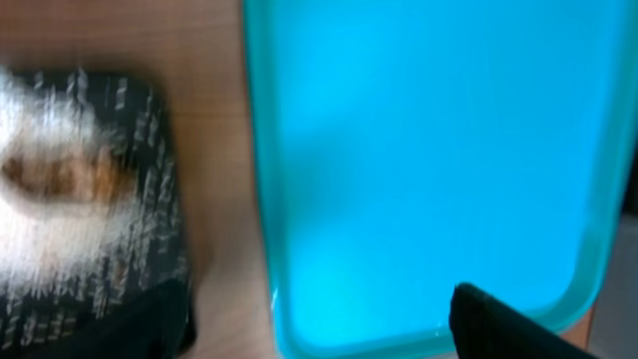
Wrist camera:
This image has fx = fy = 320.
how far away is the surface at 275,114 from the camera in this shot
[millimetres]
Approximately 215 millimetres.
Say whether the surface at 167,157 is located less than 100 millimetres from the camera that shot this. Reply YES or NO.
NO
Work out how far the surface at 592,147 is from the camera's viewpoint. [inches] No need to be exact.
About 11 inches from the camera.
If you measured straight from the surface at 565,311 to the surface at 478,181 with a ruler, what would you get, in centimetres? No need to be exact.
Roughly 17 centimetres in a straight line.
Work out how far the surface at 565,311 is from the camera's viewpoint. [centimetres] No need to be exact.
31 centimetres.
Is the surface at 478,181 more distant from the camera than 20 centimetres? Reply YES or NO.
YES
